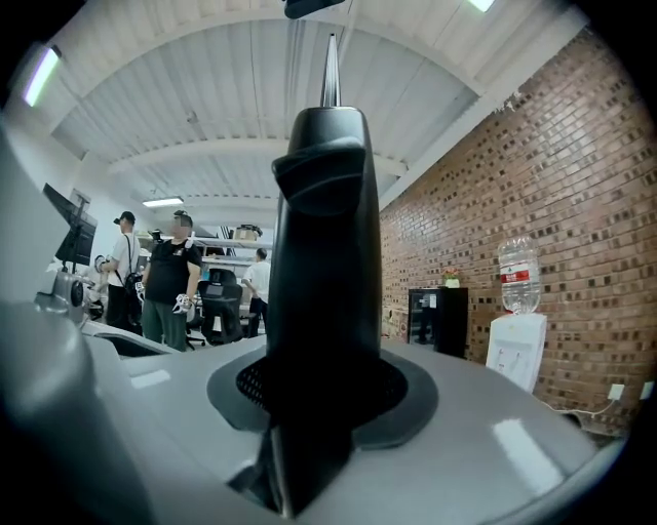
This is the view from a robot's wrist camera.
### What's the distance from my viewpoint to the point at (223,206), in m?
Around 2.451 meters.

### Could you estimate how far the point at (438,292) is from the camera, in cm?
The depth is 87.4 centimeters.

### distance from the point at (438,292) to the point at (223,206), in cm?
The distance is about 330.3 centimeters.

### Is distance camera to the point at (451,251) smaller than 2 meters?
yes

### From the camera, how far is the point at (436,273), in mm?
It's about 1257 millimeters away.

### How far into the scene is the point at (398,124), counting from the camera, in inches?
Roughly 46.0 inches from the viewpoint.

